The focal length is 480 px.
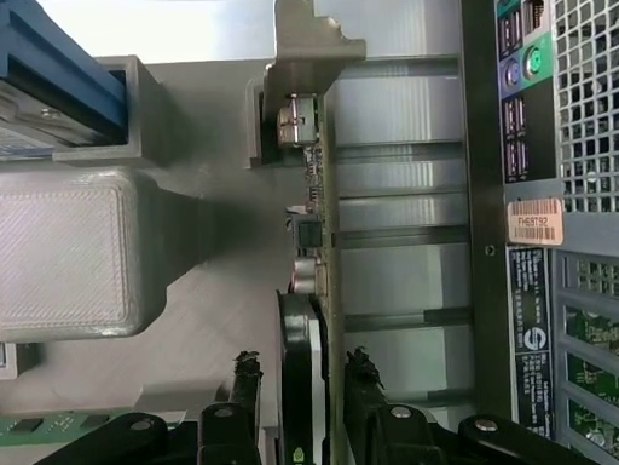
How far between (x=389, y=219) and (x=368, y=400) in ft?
0.39

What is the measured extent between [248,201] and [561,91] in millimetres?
130

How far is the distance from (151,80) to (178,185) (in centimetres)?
4.7

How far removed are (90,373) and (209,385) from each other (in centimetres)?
5.5

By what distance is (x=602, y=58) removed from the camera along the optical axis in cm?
15.0

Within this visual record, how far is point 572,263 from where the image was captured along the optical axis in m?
0.20

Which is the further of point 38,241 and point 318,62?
point 318,62

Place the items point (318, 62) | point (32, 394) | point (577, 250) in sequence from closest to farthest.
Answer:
point (318, 62) → point (577, 250) → point (32, 394)

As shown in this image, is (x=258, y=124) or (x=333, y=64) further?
(x=258, y=124)

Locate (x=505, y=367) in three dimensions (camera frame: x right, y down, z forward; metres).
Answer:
(0.088, 0.061, 0.219)

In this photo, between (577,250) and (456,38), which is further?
(456,38)

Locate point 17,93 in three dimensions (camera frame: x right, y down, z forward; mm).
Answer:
(-68, -32, 106)

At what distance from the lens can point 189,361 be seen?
0.21m

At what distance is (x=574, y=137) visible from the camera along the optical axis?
165mm

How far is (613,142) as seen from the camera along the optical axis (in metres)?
0.15

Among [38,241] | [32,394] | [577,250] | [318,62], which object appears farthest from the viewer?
[32,394]

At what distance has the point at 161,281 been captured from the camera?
0.09 metres

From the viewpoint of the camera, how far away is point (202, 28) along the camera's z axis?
0.22 meters

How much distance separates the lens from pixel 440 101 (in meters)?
0.23

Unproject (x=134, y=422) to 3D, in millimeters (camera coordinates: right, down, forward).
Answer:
(-36, 39, 97)

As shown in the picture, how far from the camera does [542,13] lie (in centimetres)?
17.7

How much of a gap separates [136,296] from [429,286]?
17.7cm

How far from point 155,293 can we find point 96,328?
0.037ft
